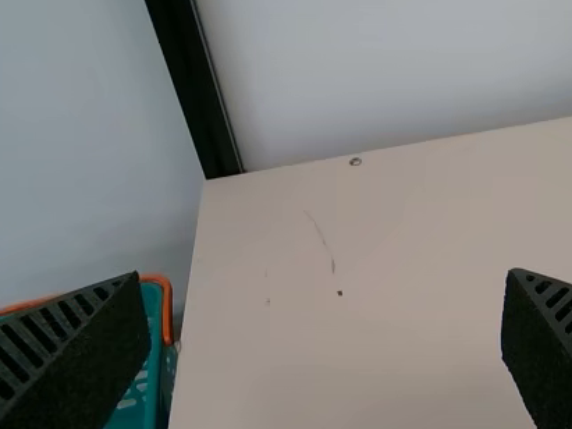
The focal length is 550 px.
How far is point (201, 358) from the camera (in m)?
0.404
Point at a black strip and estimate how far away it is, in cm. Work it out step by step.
Position in the image: (184, 75)
Edges: (168, 69), (209, 55)
Span in the image = sqrt((209 - 168)**2 + (69 - 55)**2) = 43 px
True span ~ 4.1 cm
Depth = focal length * true span / span in the image = 550 * 4.1 / 43 = 52.4 cm
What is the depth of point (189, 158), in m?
0.626
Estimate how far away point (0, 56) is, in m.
0.526
